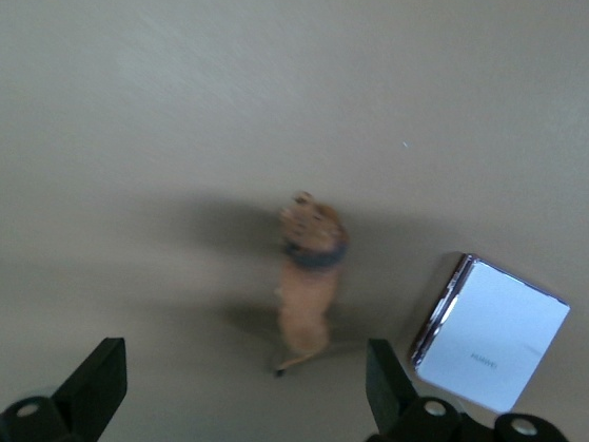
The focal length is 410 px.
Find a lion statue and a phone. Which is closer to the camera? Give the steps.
Lion statue: pixel (310, 280), depth ~ 20.4 cm
Phone: pixel (489, 330), depth ~ 25.9 cm
Depths: 20.4 < 25.9
Closer: lion statue
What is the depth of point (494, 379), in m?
0.263
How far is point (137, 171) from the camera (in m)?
0.252
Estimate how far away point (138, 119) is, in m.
0.248
